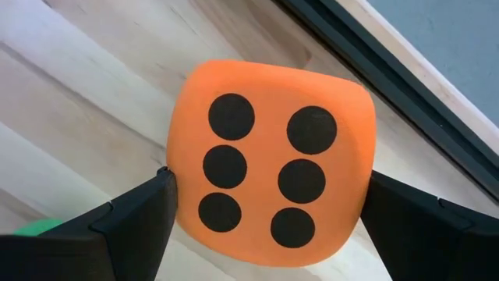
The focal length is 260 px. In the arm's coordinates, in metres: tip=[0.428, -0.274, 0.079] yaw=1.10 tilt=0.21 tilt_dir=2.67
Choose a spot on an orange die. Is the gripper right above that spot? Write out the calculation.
Orange die: at (273, 136)
Spot straight below the gripper: (271, 184)
Gap right in the image: about 0.000 m
Gap up in the image: about 0.022 m
Image right, in the arm's axes = (cos(yaw), sin(yaw)) = (cos(1.10), sin(1.10)) = (0.454, 0.891)
Image up, in the arm's axes = (-sin(yaw), cos(yaw)) = (-0.891, 0.454)
Move = gap right * image right + gap up * image up = 0.000 * (0.454, 0.891) + 0.022 * (-0.891, 0.454) = (-0.020, 0.010) m
Target = tip + move = (0.428, -0.274) + (-0.020, 0.010) = (0.408, -0.264) m
Length of the move = sqrt((-0.020)^2 + 0.010^2) = 0.022 m
Lined up (within 0.02 m)? 0.022 >= 0.02, so no
